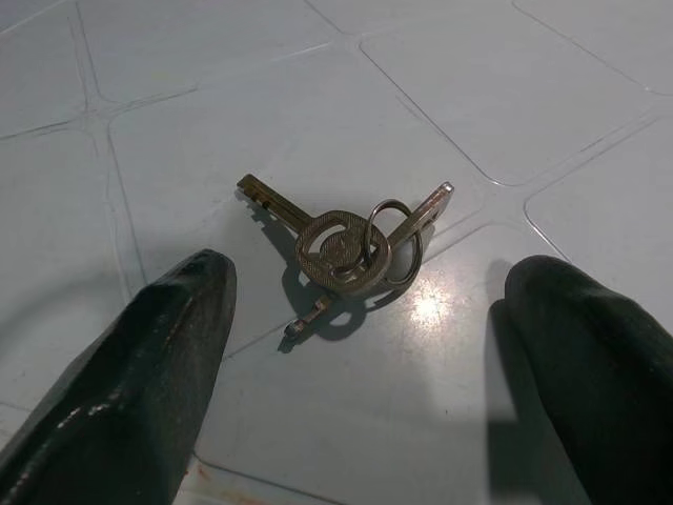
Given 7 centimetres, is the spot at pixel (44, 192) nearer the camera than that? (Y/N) N
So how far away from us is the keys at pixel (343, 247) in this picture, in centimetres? Its depth is about 10.4 centimetres.
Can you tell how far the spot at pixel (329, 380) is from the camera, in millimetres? Its depth is about 98 millimetres.
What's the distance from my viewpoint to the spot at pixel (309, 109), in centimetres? The spot at pixel (309, 109) sits about 16.0 centimetres away.
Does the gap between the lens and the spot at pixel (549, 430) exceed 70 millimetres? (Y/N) Y
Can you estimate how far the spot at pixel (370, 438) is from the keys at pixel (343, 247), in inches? roughly 1.7 inches
